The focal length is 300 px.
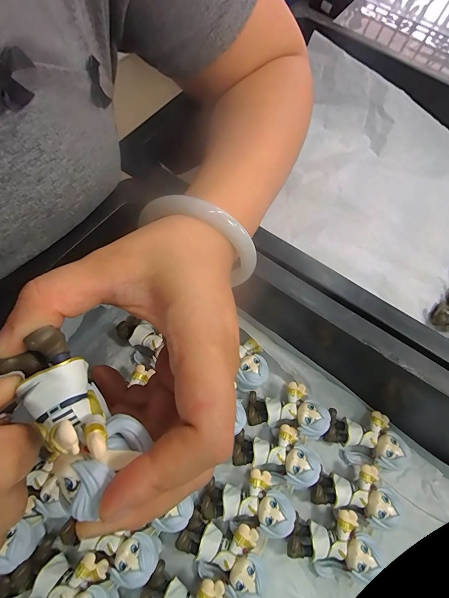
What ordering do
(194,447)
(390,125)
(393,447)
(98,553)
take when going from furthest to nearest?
(390,125) > (393,447) > (98,553) > (194,447)

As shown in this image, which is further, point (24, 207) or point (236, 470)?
point (236, 470)

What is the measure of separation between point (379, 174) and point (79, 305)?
1.104 feet

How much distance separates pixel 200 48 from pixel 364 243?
0.676 feet

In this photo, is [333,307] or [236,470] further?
[236,470]

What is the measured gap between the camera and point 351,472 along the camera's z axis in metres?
0.237

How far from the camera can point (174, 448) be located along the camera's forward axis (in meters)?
0.087

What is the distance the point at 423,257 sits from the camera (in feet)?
0.957

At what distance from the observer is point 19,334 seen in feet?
0.322

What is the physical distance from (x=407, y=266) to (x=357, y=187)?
0.094m

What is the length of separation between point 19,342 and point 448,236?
365mm

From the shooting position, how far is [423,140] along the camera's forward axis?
13.36 inches

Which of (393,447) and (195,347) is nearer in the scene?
(195,347)

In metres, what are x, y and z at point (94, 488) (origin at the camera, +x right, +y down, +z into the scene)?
(-0.039, 0.056, 0.090)

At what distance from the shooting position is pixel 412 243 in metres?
0.295

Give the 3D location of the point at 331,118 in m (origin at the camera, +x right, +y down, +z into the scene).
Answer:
(0.124, -0.209, 0.349)

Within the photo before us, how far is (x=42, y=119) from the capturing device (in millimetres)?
155

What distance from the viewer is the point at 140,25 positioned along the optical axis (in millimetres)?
186

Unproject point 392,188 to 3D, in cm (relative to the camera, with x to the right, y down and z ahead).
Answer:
(17.8, -11.7, 31.9)

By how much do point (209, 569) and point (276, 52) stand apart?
14.38 inches

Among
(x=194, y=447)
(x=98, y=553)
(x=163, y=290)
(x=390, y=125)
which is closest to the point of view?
(x=194, y=447)

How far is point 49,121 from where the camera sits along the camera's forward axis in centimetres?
15.7

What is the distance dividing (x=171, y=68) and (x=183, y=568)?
1.138 ft
